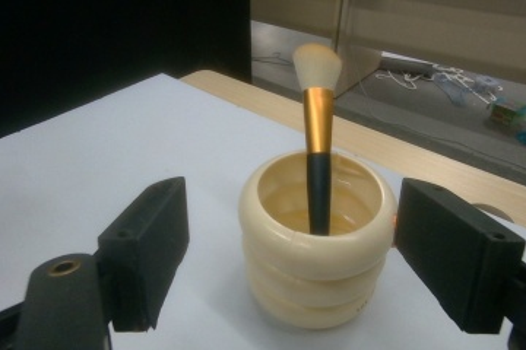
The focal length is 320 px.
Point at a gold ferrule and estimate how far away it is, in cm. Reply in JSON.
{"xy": [317, 95], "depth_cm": 22.4}
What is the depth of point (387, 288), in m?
0.262
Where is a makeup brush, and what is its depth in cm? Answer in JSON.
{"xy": [317, 61], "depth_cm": 21.9}
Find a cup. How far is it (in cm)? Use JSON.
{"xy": [311, 273], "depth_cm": 18.4}
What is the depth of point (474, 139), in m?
1.628
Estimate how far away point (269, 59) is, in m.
2.415
